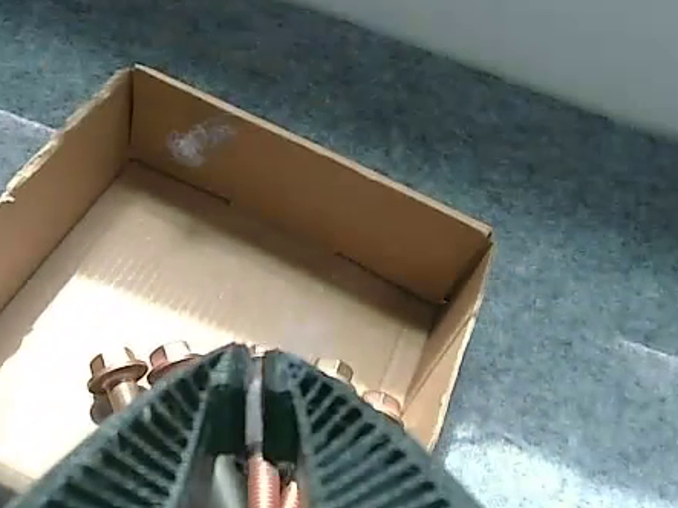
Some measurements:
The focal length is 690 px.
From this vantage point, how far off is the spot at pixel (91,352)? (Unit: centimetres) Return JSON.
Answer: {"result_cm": 24.8}
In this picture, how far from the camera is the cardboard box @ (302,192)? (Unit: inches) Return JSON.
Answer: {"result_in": 10.9}
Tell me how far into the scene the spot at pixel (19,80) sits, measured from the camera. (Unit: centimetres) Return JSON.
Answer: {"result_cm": 31.4}
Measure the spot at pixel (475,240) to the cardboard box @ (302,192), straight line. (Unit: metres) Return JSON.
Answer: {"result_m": 0.071}
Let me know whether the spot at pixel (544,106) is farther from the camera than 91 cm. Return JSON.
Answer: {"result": false}
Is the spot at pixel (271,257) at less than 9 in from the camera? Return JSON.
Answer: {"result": false}
